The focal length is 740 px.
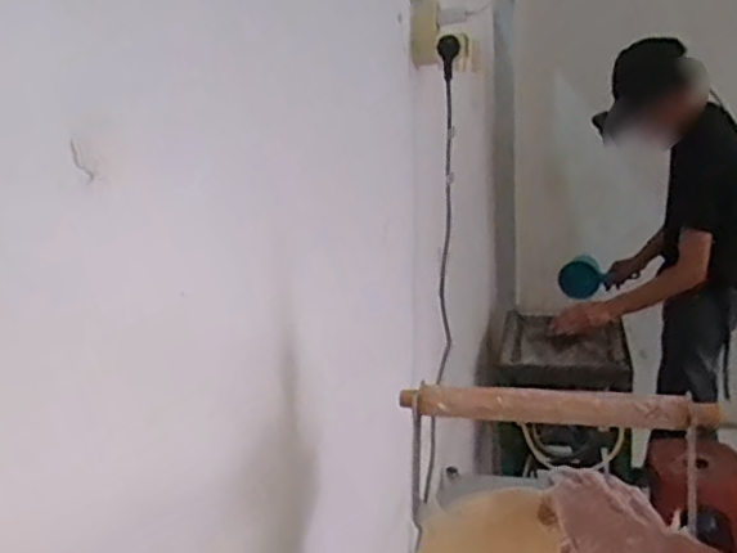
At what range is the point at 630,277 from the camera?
229.2cm

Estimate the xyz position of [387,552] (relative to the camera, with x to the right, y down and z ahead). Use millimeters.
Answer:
(28, 407, 1085)

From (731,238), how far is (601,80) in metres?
0.588

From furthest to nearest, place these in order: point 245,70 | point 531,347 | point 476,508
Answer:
point 531,347
point 245,70
point 476,508

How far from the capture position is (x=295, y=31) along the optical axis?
111.1 cm

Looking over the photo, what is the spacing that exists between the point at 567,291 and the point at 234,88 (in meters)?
1.770

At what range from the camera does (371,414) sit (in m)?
1.145

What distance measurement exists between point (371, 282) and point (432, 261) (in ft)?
0.357

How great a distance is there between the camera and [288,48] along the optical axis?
112.2cm

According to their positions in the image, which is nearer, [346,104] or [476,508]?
[476,508]

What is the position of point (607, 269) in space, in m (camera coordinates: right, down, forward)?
(0.786, -0.023, 2.419)

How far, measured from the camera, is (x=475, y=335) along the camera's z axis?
206.1cm

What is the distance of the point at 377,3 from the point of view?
109.3 centimetres

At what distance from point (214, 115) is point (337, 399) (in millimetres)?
485

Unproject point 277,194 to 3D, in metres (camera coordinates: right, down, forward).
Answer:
(-0.151, -0.135, 1.213)

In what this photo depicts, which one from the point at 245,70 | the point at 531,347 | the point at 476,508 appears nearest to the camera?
the point at 476,508

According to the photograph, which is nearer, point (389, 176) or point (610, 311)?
point (389, 176)

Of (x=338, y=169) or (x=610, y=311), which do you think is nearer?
(x=338, y=169)

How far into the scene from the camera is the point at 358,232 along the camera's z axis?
1222 millimetres

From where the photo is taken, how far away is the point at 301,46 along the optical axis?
112.0 cm

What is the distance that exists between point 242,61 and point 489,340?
1214 millimetres

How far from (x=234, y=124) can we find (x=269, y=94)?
72 mm

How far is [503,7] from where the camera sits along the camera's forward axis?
2278 mm
